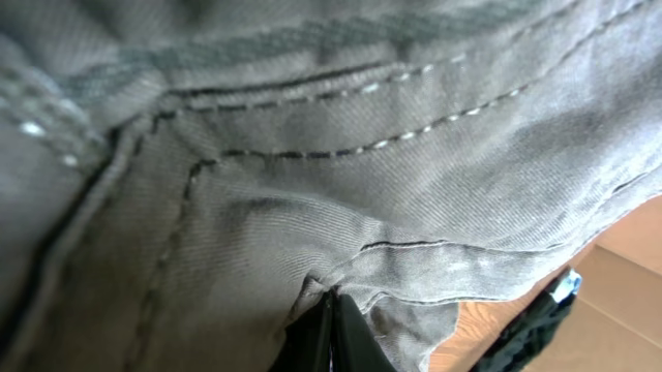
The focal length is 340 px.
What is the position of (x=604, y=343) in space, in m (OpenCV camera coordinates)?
(0.708, 0.407, 0.865)

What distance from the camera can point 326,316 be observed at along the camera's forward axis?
0.252 ft

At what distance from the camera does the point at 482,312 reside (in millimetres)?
475

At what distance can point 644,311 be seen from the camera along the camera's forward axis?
875mm

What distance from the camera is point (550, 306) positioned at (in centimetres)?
82.1

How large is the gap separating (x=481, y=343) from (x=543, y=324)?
31.1 cm

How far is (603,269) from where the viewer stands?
3.174ft

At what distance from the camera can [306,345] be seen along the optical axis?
63mm

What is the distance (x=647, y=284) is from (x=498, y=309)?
0.690 meters

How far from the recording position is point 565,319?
3.033 feet

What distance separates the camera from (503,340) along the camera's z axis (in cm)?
79.6

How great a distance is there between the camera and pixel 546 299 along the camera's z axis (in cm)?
80.4

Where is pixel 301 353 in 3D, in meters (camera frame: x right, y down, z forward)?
(-0.005, 0.030, 0.060)

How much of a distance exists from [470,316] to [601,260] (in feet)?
2.738

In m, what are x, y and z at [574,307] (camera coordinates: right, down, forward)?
(0.683, 0.339, 0.936)
